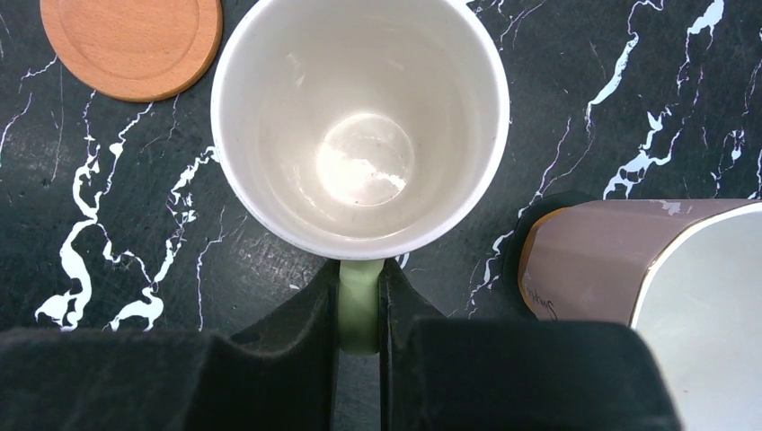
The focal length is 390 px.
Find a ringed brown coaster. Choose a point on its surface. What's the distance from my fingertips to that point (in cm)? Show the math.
Where the fingertips would meet: at (361, 265), depth ≈ 14.9 cm
Ringed brown coaster: at (136, 45), depth ≈ 20.4 cm
Forward = object depth - fingertip depth = 20.4 - 14.9 = 5.5 cm
Right of the fingertips ≈ -12.2 cm
Down from the fingertips ≈ -11.0 cm
Straight-line distance = √(forward² + right² + down²) = √(5.5² + (-12.2)² + (-11.0)²) = 17.3 cm
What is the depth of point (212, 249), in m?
0.222
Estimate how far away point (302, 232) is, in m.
0.108
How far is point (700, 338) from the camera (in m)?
0.156
